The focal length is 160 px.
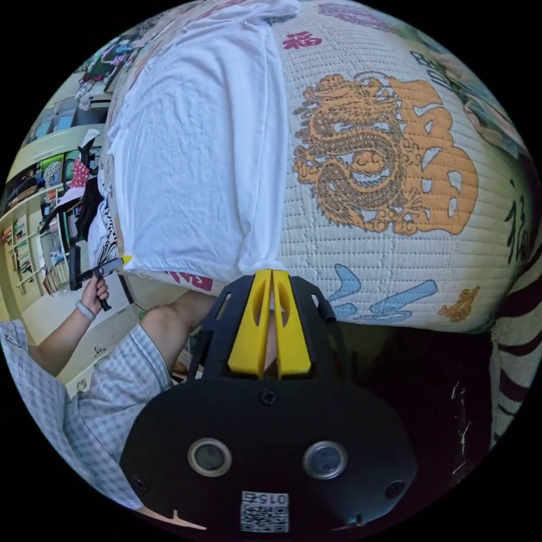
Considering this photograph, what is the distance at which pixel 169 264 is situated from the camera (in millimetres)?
277

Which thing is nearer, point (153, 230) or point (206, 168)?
point (206, 168)

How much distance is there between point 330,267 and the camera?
152 mm

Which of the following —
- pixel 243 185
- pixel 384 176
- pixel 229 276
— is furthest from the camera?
pixel 229 276

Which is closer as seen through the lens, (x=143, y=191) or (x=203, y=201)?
(x=203, y=201)

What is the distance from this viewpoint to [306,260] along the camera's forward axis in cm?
16.0

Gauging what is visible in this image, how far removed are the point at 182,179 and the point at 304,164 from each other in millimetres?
175

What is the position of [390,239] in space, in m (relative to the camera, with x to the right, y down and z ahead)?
(0.104, -0.031, 0.116)

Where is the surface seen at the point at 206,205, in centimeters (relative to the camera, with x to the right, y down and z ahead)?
(-8.6, -9.0, 18.6)

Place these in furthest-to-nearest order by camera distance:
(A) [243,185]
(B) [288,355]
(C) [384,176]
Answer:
(A) [243,185] → (C) [384,176] → (B) [288,355]

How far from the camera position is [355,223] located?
0.126m

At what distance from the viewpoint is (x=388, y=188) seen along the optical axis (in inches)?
3.98

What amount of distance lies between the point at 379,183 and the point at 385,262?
0.070m

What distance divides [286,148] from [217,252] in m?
0.150

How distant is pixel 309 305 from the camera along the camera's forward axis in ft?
0.284

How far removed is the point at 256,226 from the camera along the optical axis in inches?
6.31

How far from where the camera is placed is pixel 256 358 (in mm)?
62

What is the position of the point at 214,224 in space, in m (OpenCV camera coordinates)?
(-0.075, -0.065, 0.191)

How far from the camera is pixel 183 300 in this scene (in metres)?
0.440

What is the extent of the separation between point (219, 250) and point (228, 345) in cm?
15.9

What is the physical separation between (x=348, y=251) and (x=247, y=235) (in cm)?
10.6

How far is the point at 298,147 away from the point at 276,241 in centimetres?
9.7

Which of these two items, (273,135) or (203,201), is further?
(203,201)
